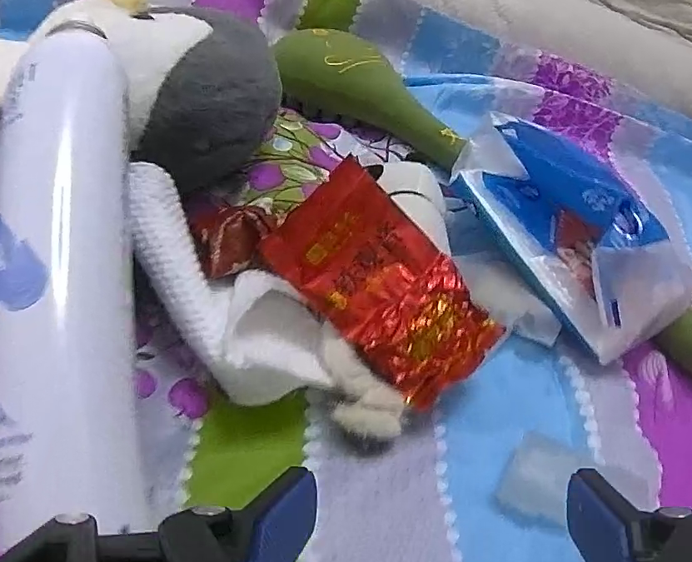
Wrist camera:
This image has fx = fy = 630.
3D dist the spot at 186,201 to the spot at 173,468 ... 6.7 inches
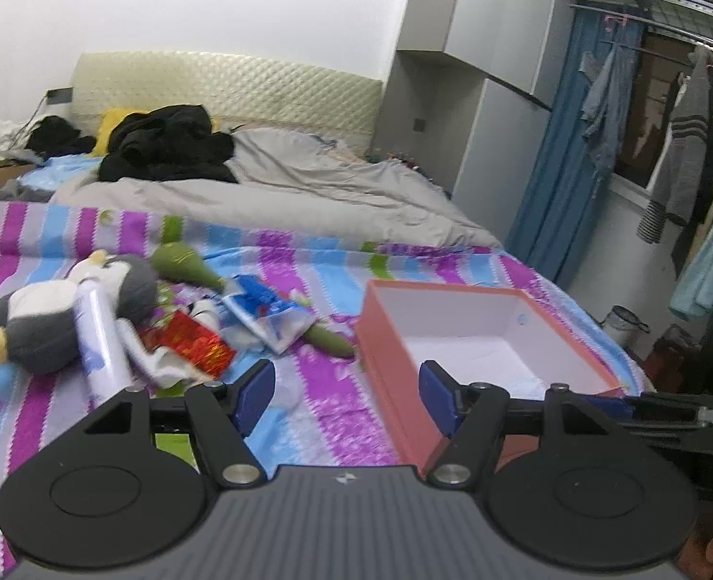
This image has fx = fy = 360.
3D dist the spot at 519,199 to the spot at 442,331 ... 86.8 inches
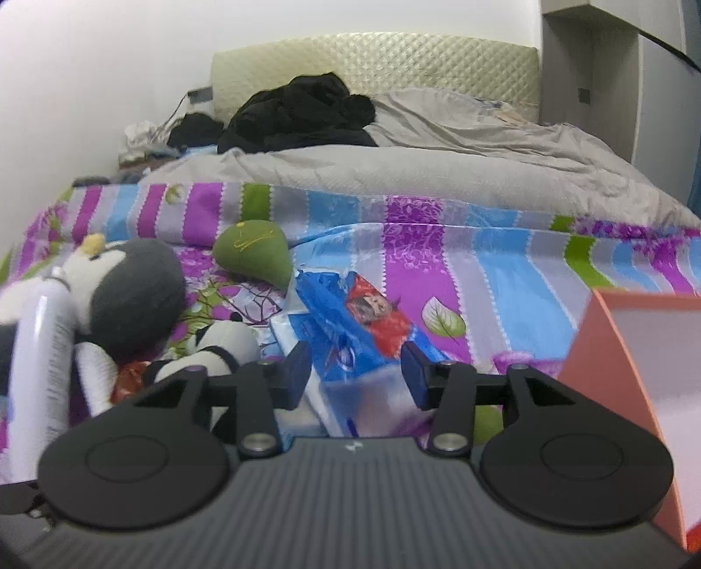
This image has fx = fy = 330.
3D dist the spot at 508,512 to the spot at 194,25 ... 89.3 inches
